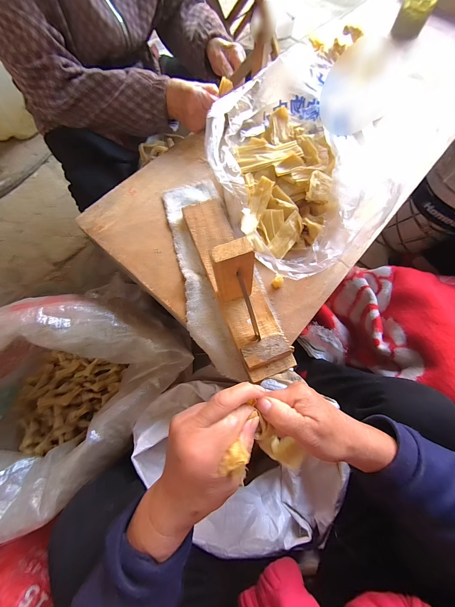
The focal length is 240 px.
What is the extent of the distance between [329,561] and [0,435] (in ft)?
2.20

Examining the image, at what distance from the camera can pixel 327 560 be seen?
14.60 inches

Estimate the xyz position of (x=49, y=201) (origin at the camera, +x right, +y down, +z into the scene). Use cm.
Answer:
(-75.3, -43.2, 101.0)

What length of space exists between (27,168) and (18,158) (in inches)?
2.12

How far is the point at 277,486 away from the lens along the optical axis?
43.2cm

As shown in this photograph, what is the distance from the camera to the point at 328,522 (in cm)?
36.9

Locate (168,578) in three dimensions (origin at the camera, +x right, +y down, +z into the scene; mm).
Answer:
(-50, 234, 204)

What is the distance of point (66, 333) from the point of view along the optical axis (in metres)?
0.37

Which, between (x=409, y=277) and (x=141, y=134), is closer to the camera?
(x=141, y=134)

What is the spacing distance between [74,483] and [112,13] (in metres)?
0.81

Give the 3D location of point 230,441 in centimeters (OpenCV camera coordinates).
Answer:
(0.2, 11.8, 20.5)

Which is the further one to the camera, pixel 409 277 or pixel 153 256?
pixel 409 277

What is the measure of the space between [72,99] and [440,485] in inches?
29.01

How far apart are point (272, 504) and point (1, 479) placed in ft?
1.45

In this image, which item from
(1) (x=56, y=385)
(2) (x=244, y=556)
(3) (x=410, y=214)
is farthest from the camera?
(3) (x=410, y=214)

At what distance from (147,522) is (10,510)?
0.959 feet

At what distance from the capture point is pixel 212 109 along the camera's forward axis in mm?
269

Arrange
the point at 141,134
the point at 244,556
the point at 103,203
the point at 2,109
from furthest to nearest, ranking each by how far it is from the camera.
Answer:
the point at 2,109
the point at 141,134
the point at 103,203
the point at 244,556

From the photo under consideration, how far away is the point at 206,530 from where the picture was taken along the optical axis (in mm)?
345

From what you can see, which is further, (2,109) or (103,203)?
(2,109)

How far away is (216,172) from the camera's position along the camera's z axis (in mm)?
270

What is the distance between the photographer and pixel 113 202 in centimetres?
41.0

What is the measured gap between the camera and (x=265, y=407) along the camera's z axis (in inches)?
9.39
